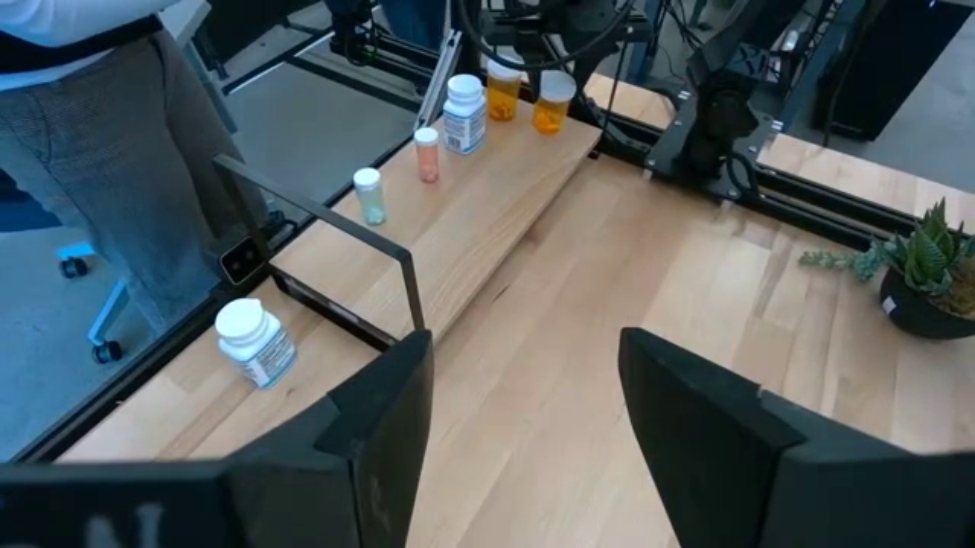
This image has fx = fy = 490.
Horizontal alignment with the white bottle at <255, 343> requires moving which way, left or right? Left.
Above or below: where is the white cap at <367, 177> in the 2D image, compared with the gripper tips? Above.
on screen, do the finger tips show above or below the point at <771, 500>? Above.
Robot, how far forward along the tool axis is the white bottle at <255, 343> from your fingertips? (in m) 0.28m.
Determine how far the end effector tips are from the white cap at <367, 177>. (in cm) 43cm.
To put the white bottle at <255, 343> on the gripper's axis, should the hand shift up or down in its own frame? Down.
